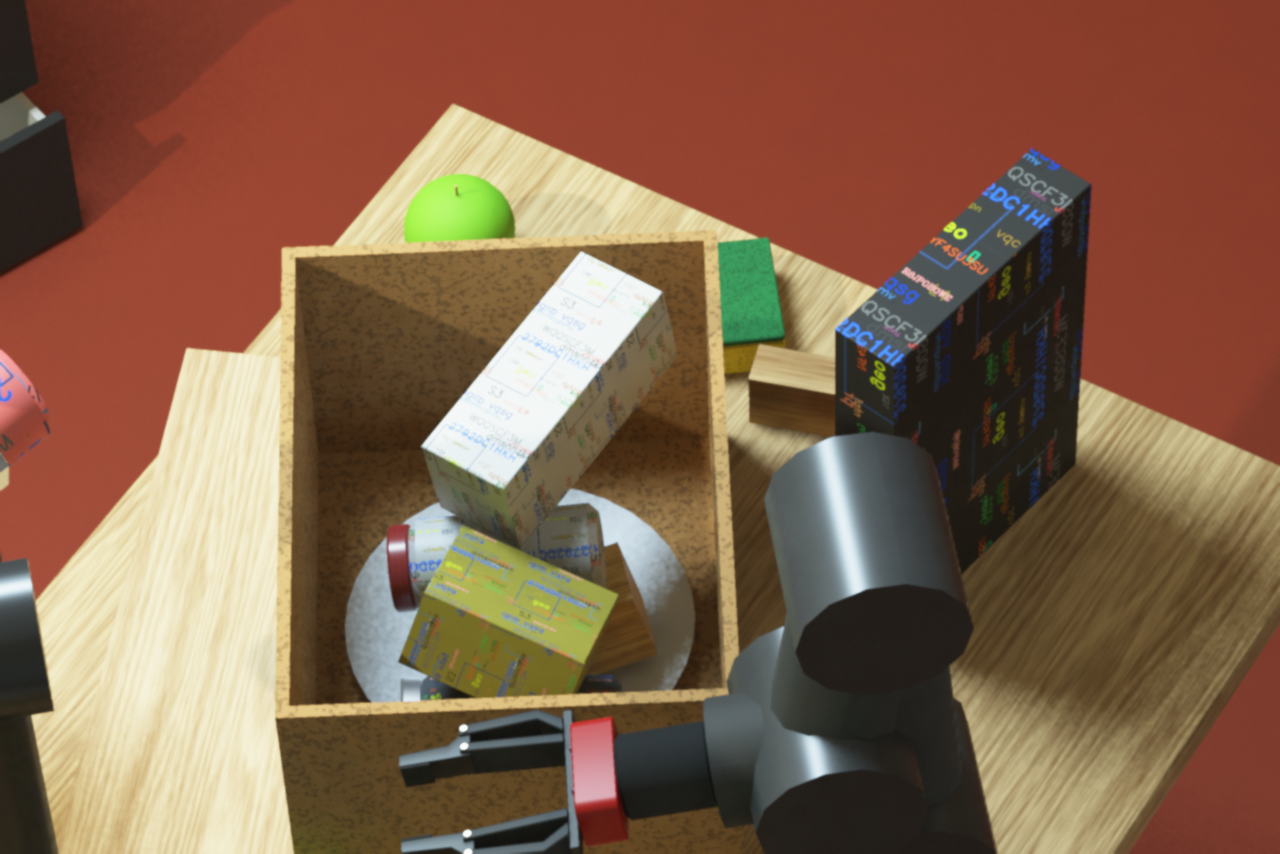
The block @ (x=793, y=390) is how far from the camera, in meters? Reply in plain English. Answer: The camera is 3.82 m from the block @ (x=793, y=390).
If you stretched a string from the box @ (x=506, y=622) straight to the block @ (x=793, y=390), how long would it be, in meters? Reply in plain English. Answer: Estimated: 0.41 m.
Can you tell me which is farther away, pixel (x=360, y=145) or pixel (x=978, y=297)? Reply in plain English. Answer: My answer is pixel (x=360, y=145).
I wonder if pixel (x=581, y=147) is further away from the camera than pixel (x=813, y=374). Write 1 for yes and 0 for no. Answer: 1
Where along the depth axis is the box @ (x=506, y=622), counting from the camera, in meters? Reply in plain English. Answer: It's roughly 3.50 m from the lens.
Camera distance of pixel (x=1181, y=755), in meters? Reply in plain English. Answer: Somewhere near 3.67 m.
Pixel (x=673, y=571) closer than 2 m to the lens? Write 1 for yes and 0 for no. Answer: 0
